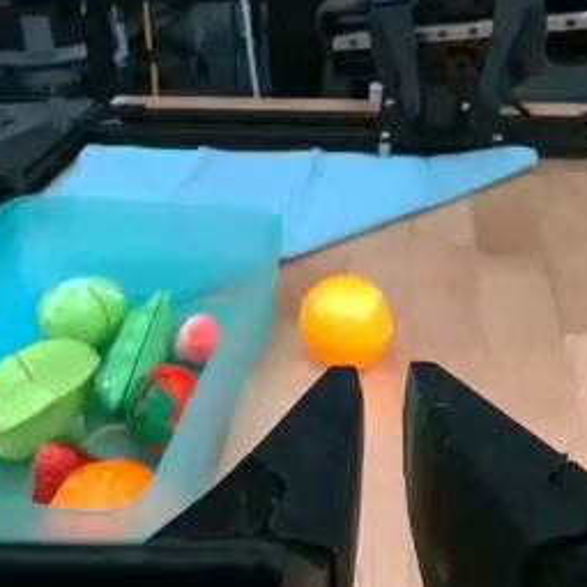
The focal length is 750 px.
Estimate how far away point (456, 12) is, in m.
0.487
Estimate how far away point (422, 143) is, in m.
0.728
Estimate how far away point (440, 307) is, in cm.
50.2
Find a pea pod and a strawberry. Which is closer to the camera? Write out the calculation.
Pea pod: at (141, 341), depth ≈ 41.8 cm
Strawberry: at (61, 459), depth ≈ 33.8 cm
Depths: 33.8 < 41.8
Closer: strawberry
